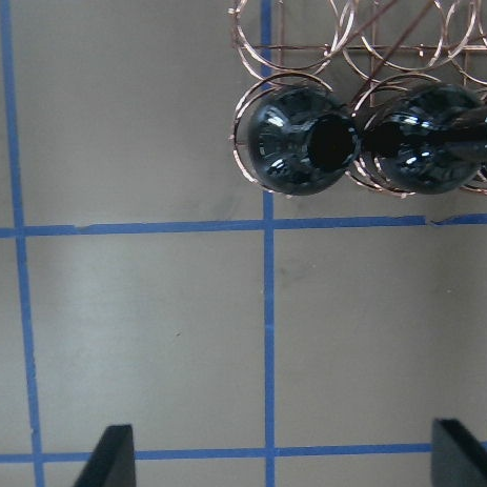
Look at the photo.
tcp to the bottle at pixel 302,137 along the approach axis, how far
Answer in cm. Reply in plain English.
Looks like 7 centimeters.
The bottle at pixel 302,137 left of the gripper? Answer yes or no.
No.
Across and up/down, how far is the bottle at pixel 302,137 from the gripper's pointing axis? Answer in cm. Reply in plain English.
The gripper should go 1 centimeter right and 11 centimeters up.
